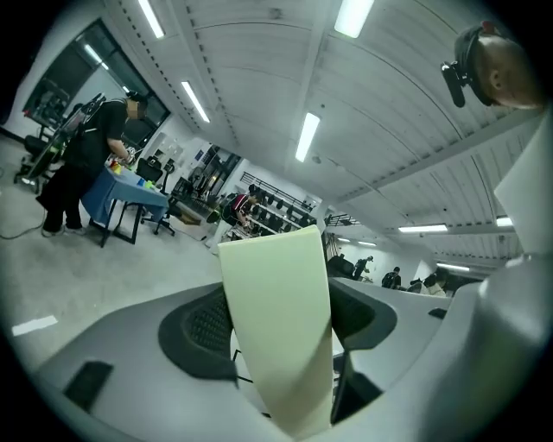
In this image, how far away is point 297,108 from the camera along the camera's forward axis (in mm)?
1501

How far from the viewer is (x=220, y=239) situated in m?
2.397

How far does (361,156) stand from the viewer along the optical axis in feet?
6.496

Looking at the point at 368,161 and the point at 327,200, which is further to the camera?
the point at 327,200

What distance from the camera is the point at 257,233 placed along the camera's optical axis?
315.1cm

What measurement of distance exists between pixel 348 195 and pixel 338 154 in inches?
58.45

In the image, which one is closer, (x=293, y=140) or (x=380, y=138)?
(x=380, y=138)

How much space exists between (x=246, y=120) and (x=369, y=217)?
4.511 meters

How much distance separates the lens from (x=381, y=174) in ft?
6.670

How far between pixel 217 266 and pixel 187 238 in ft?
3.009

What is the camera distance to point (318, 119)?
4.598ft

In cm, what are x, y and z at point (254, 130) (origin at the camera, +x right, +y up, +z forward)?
(-58.8, 213.1, 281.7)

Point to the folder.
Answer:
[276, 302]

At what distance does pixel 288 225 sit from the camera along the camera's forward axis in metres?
3.237

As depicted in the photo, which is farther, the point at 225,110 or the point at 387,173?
the point at 225,110

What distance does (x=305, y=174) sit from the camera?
369.6cm

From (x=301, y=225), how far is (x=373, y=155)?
2214 mm

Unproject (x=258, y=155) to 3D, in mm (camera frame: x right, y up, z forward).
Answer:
(-636, 1999, 3948)
